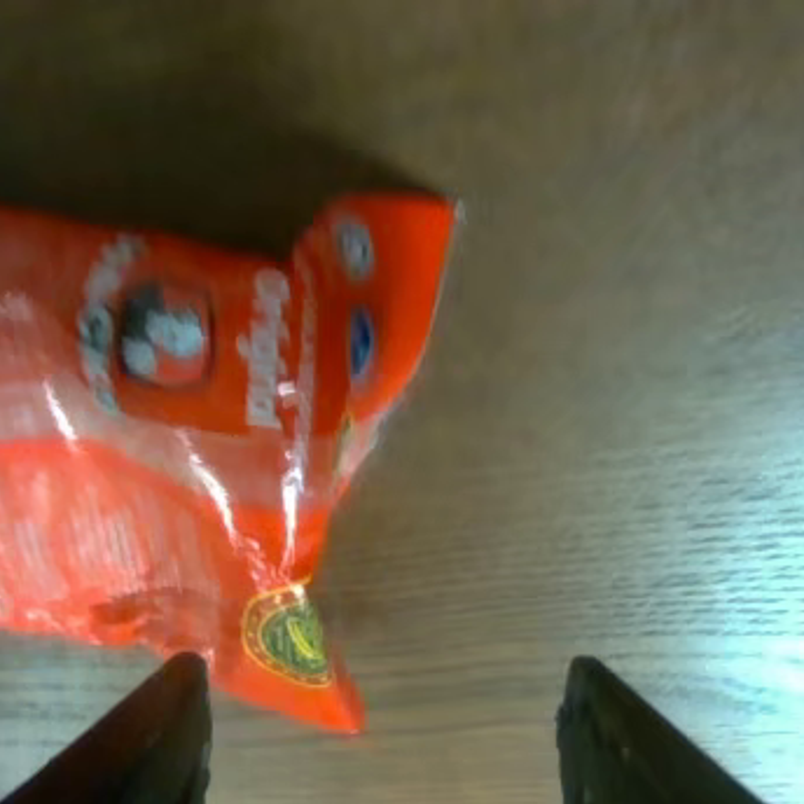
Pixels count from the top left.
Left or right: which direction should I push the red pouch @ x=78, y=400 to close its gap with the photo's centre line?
right

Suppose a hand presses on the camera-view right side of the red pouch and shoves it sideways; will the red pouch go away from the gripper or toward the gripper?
away from the gripper

